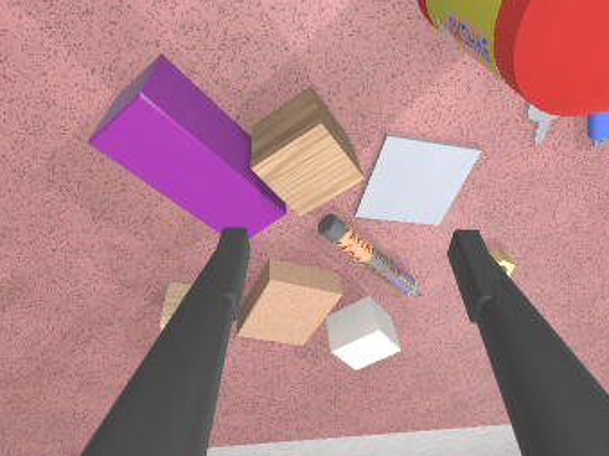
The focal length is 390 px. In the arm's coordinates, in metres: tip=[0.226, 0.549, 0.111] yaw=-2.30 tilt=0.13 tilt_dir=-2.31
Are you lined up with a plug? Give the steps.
Plug: pixel (602, 126)
Where the gripper would land: (305, 73)
Gap right in the picture ~ 0.199 m
Gap up in the picture ~ -0.042 m
Picture right, in the arm's axes = (cos(yaw), sin(yaw)) = (cos(-2.30), sin(-2.30)) = (-0.666, -0.746)
Picture up, in the arm's axes = (-sin(yaw), cos(yaw)) = (0.746, -0.666)
Move = gap right * picture right + gap up * picture up = 0.199 * (-0.666, -0.746) + (-0.042) * (0.746, -0.666) = (-0.164, -0.120) m
Goal = tip + move = (0.226, 0.549) + (-0.164, -0.120) = (0.062, 0.429) m
Distance to move = sqrt((-0.164)**2 + (-0.120)**2) = 0.203 m
Lined up (within 0.02 m)? 0.203 >= 0.02, so no
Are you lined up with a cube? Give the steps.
Cube: pixel (304, 153)
Where the gripper would land: (305, 73)
Gap right in the picture ~ -0.005 m
Gap up in the picture ~ -0.026 m
Picture right, in the arm's axes = (cos(yaw), sin(yaw)) = (cos(-2.30), sin(-2.30)) = (-0.666, -0.746)
Picture up, in the arm's axes = (-sin(yaw), cos(yaw)) = (0.746, -0.666)
Move = gap right * picture right + gap up * picture up = -0.005 * (-0.666, -0.746) + (-0.026) * (0.746, -0.666) = (-0.016, 0.021) m
Goal = tip + move = (0.226, 0.549) + (-0.016, 0.021) = (0.210, 0.570) m
Distance to move = sqrt((-0.016)**2 + 0.021**2) = 0.026 m
Lined up (within 0.02 m)? 0.026 >= 0.02, so no
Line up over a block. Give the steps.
Block: pixel (187, 149)
Where the gripper would land: (305, 73)
Gap right in the picture ~ -0.062 m
Gap up in the picture ~ -0.015 m
Picture right, in the arm's axes = (cos(yaw), sin(yaw)) = (cos(-2.30), sin(-2.30)) = (-0.666, -0.746)
Picture up, in the arm's axes = (-sin(yaw), cos(yaw)) = (0.746, -0.666)
Move = gap right * picture right + gap up * picture up = -0.062 * (-0.666, -0.746) + (-0.015) * (0.746, -0.666) = (0.030, 0.056) m
Goal = tip + move = (0.226, 0.549) + (0.030, 0.056) = (0.256, 0.605) m
Distance to move = sqrt(0.030**2 + 0.056**2) = 0.064 m
Lined up already (within 0.02 m)? 0.064 >= 0.02, so no
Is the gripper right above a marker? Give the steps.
Marker: pixel (367, 255)
Where the gripper would land: (305, 73)
Gap right in the picture ~ 0.045 m
Gap up in the picture ~ -0.142 m
Picture right, in the arm's axes = (cos(yaw), sin(yaw)) = (cos(-2.30), sin(-2.30)) = (-0.666, -0.746)
Picture up, in the arm's axes = (-sin(yaw), cos(yaw)) = (0.746, -0.666)
Move = gap right * picture right + gap up * picture up = 0.045 * (-0.666, -0.746) + (-0.142) * (0.746, -0.666) = (-0.136, 0.061) m
Goal = tip + move = (0.226, 0.549) + (-0.136, 0.061) = (0.090, 0.610) m
Distance to move = sqrt((-0.136)**2 + 0.061**2) = 0.149 m
Lined up (within 0.02 m)? 0.149 >= 0.02, so no
